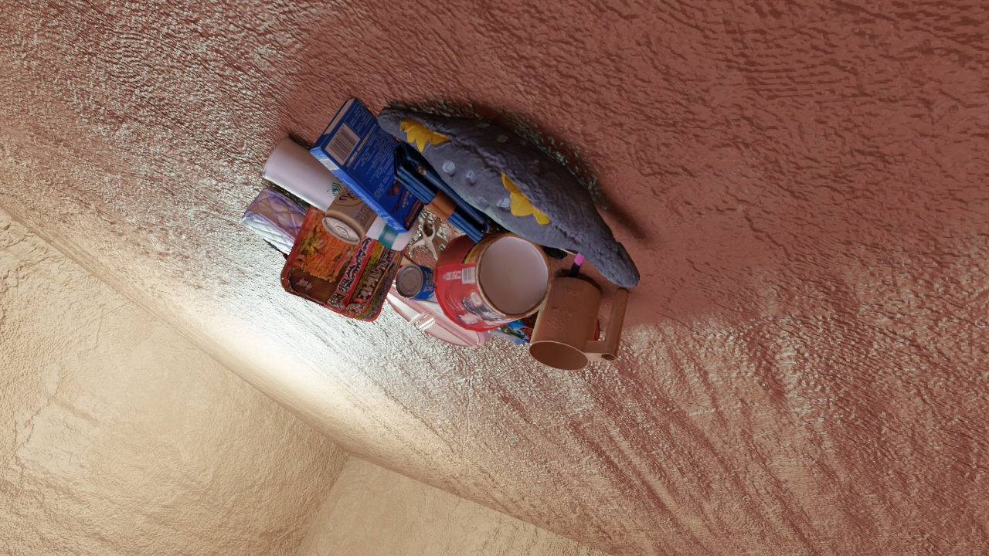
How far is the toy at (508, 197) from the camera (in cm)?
77.4
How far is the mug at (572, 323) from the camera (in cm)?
95.5
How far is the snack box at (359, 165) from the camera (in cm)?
87.8
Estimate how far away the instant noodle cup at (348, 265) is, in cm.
110.8
